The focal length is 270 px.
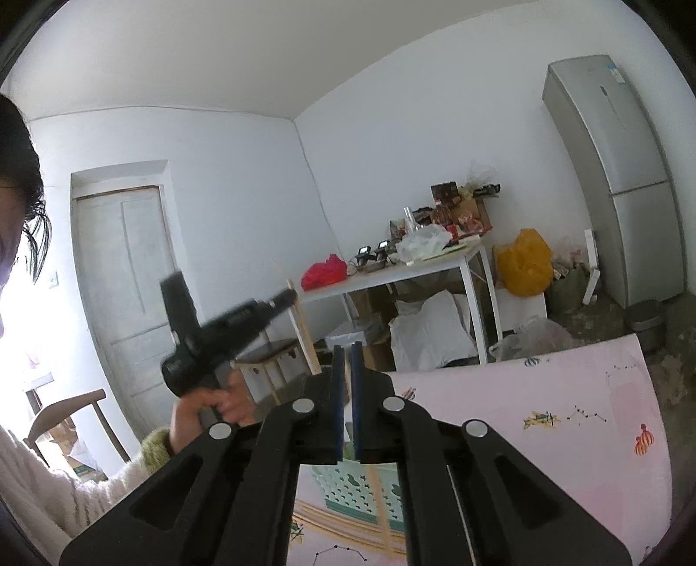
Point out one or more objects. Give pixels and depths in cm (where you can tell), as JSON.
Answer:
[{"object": "pale green perforated basket", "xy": [348, 492], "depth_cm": 27.0}, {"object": "pink patterned worktop", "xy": [565, 405]}]

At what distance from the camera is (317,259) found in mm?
2748

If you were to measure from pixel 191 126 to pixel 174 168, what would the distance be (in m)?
0.557

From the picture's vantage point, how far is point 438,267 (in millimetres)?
1037

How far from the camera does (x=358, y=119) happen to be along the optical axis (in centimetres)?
239.8

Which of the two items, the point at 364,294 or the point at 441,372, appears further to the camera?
the point at 364,294

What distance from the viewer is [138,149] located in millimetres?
1486

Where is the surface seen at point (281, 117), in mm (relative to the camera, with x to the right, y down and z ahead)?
(-781, -2110, 2776)

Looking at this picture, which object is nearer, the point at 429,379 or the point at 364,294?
the point at 429,379

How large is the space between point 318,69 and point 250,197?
61.59 inches

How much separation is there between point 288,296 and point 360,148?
2.600 metres

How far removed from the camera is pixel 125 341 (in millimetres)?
1459

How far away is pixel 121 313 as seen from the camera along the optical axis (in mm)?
1469

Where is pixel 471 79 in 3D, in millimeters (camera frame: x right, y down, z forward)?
(1105, -1817, 1614)

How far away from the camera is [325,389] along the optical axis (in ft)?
0.305

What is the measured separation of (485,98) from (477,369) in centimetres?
225.0

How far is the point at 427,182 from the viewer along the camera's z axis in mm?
2163

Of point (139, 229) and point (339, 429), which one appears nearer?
point (339, 429)
